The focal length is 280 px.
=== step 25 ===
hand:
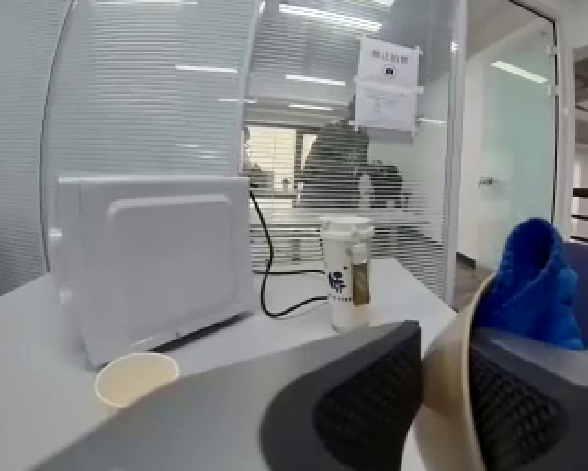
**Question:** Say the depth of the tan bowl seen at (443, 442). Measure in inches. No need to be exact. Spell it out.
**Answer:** three inches

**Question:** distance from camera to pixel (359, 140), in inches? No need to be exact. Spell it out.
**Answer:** forty-nine inches

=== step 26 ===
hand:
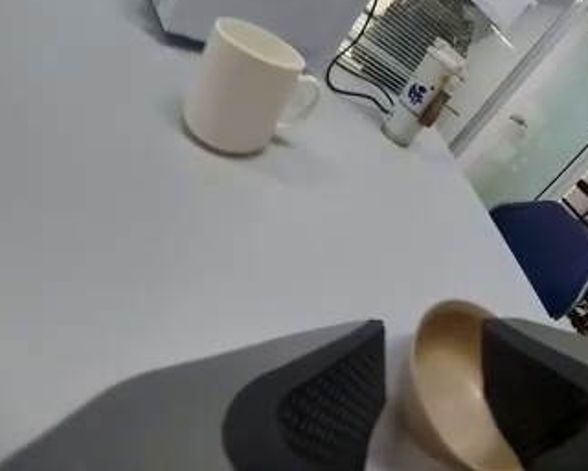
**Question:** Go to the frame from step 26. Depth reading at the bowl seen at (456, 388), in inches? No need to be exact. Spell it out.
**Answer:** seven inches

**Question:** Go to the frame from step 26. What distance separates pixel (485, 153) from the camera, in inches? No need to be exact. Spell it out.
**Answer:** sixty-nine inches

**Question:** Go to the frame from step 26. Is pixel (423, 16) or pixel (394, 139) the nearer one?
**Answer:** pixel (394, 139)

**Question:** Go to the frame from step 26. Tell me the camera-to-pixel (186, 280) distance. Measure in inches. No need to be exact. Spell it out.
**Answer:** seven inches

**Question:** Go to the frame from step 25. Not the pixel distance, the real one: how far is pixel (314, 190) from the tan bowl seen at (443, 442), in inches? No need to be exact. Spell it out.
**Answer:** forty-nine inches

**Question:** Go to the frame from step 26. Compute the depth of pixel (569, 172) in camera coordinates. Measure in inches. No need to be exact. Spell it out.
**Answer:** forty-nine inches

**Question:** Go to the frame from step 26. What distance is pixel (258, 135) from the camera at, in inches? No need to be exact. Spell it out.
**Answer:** ten inches

